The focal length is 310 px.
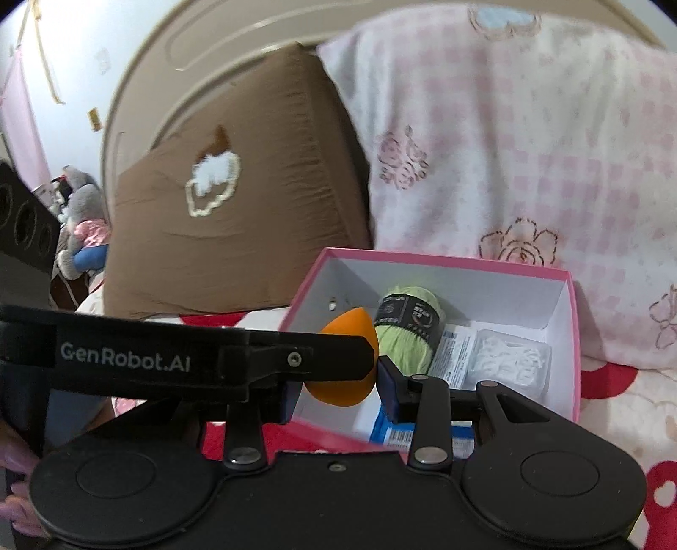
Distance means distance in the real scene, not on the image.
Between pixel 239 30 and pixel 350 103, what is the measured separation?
0.237 metres

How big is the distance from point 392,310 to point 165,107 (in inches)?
23.15

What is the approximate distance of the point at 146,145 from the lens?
22.92 inches

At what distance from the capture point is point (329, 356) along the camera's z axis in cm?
10.7

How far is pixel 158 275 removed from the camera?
20.14 inches

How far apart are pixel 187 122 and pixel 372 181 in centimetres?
37.0

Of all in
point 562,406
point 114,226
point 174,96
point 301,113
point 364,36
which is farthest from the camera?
point 114,226

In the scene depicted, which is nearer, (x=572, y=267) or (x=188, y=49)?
(x=572, y=267)

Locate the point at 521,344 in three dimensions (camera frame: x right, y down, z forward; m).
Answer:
(0.203, 0.056, 0.303)

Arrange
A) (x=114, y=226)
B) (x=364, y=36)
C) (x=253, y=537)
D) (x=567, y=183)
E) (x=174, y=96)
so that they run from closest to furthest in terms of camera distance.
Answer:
(x=253, y=537), (x=567, y=183), (x=364, y=36), (x=174, y=96), (x=114, y=226)

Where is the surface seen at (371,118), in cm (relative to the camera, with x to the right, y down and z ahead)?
(4.0, -20.4, 32.6)

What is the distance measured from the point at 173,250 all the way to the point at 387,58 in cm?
44.2

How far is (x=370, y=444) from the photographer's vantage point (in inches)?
8.63

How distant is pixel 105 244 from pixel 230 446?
1.245 meters

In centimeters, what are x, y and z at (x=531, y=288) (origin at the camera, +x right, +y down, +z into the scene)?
(20.9, -0.5, 29.3)

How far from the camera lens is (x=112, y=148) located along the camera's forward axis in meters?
0.637

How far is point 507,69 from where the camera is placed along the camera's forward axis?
209mm

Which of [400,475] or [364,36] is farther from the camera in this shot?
[364,36]

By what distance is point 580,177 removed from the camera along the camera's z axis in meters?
0.224

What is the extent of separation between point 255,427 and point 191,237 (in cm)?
47.1

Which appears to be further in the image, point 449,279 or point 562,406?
point 449,279

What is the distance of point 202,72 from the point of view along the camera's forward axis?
41.2 cm

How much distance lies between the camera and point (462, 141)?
27.1cm
